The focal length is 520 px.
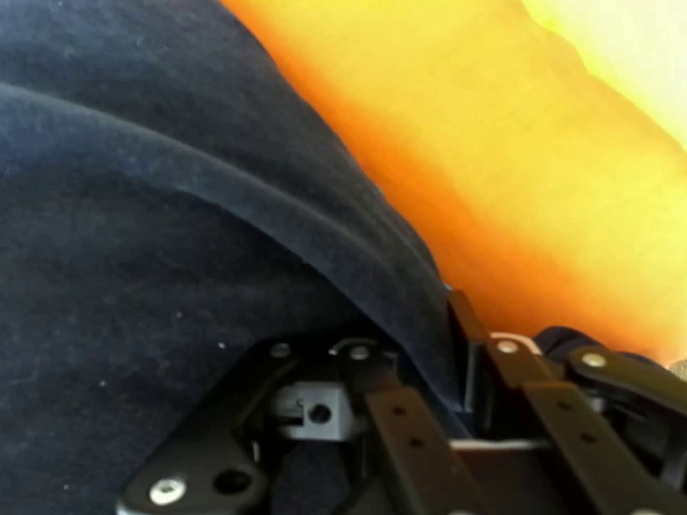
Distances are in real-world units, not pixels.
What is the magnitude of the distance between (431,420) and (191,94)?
94 mm

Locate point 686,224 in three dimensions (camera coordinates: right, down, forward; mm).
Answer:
(126, -12, 195)

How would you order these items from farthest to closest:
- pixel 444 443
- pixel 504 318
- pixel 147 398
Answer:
pixel 504 318 → pixel 147 398 → pixel 444 443

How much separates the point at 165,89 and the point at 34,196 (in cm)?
3.9

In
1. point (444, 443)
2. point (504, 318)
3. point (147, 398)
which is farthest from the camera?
point (504, 318)

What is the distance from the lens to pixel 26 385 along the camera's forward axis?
106 millimetres

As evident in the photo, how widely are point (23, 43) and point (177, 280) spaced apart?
6.6 cm

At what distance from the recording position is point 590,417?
95mm

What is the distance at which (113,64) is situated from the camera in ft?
0.41

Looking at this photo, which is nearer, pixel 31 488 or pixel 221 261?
pixel 31 488

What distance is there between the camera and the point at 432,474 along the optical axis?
0.256ft

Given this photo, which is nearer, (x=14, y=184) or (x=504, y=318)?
(x=14, y=184)

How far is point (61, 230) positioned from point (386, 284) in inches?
2.91

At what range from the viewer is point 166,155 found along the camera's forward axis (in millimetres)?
116

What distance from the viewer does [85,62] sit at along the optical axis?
0.406ft

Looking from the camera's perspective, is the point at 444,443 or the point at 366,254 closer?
the point at 444,443

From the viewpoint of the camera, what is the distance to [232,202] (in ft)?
0.39

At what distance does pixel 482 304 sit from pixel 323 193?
9.6cm

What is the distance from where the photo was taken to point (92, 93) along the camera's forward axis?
122 mm

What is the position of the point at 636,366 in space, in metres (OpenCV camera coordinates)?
(0.066, 0.025, 0.120)

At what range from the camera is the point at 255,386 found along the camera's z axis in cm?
11.0

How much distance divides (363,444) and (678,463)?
0.06 meters

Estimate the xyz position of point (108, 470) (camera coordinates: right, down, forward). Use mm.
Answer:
(-48, 44, 107)
